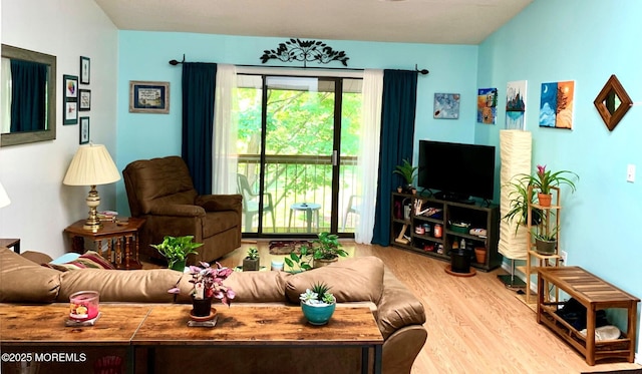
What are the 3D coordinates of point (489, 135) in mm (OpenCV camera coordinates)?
(1817, -553, 6293)

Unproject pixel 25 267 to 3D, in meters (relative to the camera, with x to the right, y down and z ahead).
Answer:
(-1.27, 0.35, 2.51)

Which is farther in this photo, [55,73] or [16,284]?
[55,73]

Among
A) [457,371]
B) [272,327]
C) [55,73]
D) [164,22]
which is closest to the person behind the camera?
[272,327]

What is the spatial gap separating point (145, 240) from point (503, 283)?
3.35m

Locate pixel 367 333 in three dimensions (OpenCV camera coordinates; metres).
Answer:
(0.18, 0.56, 2.21)

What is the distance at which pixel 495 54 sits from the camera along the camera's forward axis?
6.14m

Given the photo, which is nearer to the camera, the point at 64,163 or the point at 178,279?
the point at 178,279

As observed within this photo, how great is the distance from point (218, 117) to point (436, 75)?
99.5 inches

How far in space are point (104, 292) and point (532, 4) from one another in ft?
14.7

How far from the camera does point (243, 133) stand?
6598mm

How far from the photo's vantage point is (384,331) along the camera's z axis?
2551mm

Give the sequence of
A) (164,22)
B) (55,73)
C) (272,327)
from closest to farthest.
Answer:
1. (272,327)
2. (55,73)
3. (164,22)

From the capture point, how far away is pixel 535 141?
5105 mm

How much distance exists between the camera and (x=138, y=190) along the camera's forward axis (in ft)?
18.1

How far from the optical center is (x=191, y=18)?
19.4 feet

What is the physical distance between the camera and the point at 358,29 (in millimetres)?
6172

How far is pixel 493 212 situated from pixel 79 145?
391cm

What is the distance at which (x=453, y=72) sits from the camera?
667 centimetres

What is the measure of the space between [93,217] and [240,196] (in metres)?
1.56

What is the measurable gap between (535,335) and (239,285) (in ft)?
7.95

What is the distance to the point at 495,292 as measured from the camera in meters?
4.99
